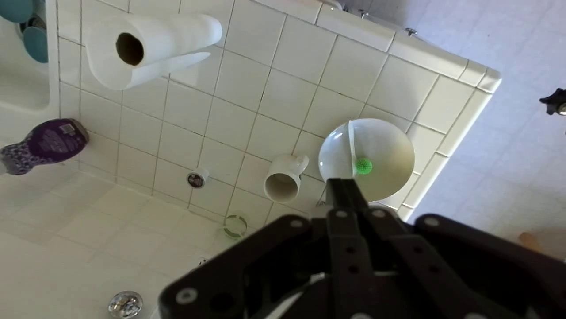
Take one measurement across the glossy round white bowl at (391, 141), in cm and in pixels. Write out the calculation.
Real size ≈ 21.3 cm
Edge pixels: (326, 138), (410, 176)
Apparent size = √((410 − 326)² + (176 − 138)²) = 92 px
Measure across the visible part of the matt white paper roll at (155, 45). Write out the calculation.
Real size ≈ 10.1 cm
Edge pixels: (147, 16), (163, 75)
Apparent size = √((163 − 147)² + (75 − 16)²) = 61 px
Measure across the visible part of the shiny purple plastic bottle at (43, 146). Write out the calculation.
Real size ≈ 9.5 cm
Edge pixels: (36, 126), (50, 163)
Apparent size = √((50 − 36)² + (163 − 126)²) = 40 px
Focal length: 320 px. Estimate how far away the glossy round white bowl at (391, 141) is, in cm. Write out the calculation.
Depth = focal length × real size / apparent size = 320 × 21.3 / 92 = 74.1 cm
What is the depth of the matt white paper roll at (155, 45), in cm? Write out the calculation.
Depth = focal length × real size / apparent size = 320 × 10.1 / 61 = 53.0 cm
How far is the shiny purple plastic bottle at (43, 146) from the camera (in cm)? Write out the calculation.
Depth = focal length × real size / apparent size = 320 × 9.5 / 40 = 76.0 cm
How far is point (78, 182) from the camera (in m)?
0.910
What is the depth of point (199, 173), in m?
0.829
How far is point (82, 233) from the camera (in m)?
0.780
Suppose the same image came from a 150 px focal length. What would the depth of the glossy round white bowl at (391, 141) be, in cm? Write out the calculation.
Depth = focal length × real size / apparent size = 150 × 21.3 / 92 = 34.7 cm
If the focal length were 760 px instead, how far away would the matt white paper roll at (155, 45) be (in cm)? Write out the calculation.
Depth = focal length × real size / apparent size = 760 × 10.1 / 61 = 125.8 cm
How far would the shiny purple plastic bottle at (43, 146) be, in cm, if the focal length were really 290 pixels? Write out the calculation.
Depth = focal length × real size / apparent size = 290 × 9.5 / 40 = 68.9 cm
